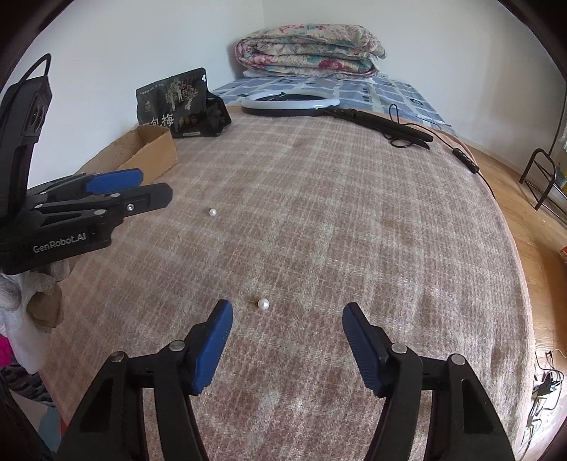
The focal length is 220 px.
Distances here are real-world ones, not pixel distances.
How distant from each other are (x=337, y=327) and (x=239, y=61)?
1265mm

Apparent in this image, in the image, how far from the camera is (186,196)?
0.259 meters

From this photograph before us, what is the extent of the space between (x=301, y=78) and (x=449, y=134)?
2.347ft

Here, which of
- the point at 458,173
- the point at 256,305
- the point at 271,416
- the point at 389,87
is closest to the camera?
the point at 271,416

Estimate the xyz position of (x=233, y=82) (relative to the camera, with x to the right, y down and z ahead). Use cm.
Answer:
(-27.4, -86.3, 88.6)

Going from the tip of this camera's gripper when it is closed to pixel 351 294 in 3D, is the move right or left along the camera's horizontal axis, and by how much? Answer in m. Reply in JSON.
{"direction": "right", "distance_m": 0.053}

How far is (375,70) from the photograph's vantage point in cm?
72.9

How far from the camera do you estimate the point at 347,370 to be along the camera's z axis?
134mm

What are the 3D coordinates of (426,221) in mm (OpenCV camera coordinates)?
(162, -29, 211)

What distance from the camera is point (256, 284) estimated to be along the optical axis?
0.181 m

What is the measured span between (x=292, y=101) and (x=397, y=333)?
458 millimetres

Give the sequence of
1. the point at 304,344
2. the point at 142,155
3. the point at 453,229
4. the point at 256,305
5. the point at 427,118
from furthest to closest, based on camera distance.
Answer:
the point at 427,118
the point at 142,155
the point at 453,229
the point at 256,305
the point at 304,344

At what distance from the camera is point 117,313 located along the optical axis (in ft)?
0.541

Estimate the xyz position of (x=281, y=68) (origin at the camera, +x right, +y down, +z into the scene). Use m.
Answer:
(-0.020, -0.904, 0.837)

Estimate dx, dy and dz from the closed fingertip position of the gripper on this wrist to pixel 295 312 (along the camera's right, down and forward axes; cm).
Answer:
(0.7, 1.5, 3.5)

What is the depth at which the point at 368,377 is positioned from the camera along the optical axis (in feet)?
0.219

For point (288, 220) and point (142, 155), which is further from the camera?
point (142, 155)

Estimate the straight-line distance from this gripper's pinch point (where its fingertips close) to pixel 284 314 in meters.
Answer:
0.038

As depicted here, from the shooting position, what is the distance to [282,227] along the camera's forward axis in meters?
0.216

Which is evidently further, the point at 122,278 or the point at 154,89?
the point at 154,89

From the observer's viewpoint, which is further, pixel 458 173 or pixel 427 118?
pixel 427 118

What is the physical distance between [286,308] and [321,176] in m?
0.174

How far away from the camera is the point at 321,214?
0.225 m

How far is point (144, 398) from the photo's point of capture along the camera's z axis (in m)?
0.119

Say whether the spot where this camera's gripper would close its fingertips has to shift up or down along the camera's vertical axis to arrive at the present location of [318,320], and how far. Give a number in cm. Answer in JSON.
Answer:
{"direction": "down", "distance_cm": 2.0}

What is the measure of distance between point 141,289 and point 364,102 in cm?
73.9

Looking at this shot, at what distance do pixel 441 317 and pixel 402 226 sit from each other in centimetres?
10.5
